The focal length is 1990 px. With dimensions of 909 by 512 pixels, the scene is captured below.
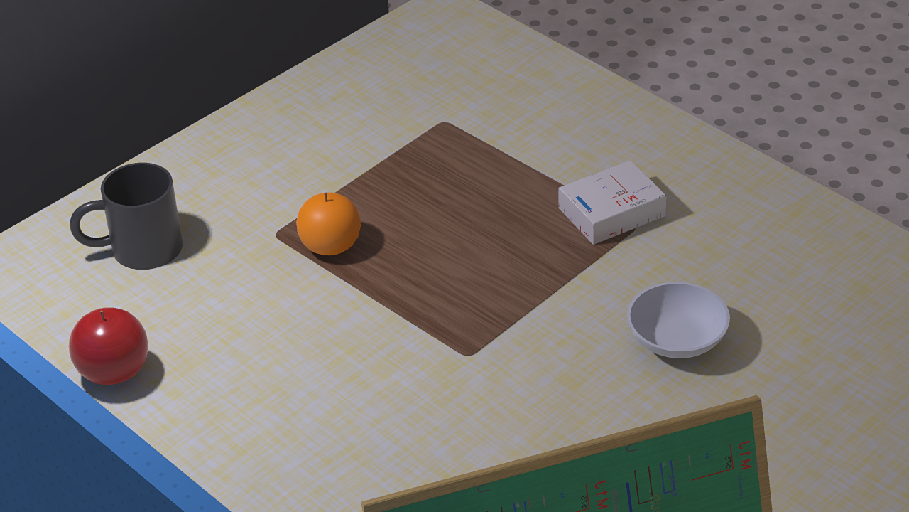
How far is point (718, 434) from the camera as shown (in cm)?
156.0

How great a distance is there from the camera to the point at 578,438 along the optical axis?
5.934 feet

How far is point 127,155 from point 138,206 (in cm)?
36.8

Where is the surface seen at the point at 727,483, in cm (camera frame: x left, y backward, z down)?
(-21.6, -157.7, 18.0)

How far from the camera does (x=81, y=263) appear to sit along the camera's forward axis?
2.016 metres

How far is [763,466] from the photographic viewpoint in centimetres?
158.2

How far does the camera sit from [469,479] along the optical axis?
151.0 cm

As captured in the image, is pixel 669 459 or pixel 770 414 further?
pixel 770 414

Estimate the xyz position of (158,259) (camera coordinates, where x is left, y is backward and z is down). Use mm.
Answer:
(298, -2002, 4)

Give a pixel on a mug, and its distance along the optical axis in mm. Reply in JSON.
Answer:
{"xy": [135, 216], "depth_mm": 1960}

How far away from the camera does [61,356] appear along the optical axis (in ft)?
6.279

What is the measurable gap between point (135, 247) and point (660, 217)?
0.532m

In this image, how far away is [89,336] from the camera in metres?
1.841

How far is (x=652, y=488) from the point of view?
61.36 inches

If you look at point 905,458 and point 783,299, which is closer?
point 905,458

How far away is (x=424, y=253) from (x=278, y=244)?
5.94 inches

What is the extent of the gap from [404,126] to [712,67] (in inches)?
51.13

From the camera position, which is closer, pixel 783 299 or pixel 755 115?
pixel 783 299
